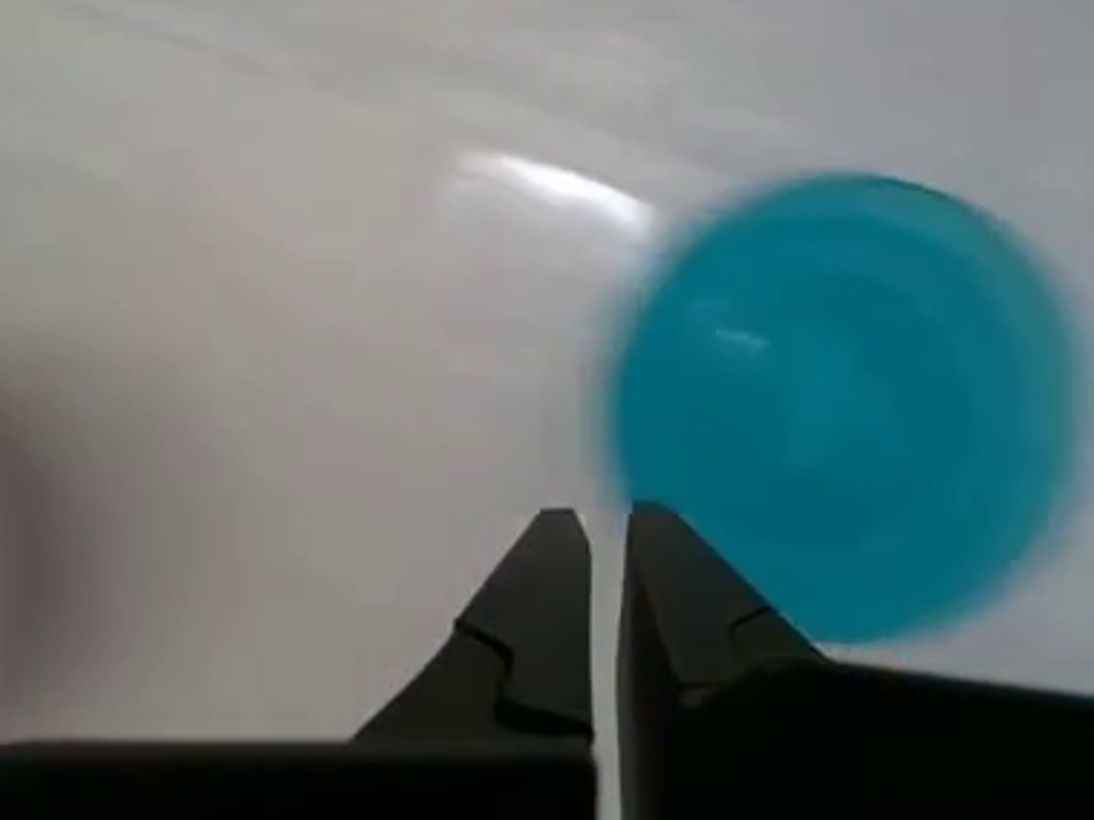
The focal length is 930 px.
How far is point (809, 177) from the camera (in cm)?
25.0
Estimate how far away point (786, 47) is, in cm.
25.5
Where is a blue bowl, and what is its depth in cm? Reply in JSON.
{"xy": [847, 414], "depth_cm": 24.1}
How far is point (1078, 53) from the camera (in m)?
0.235
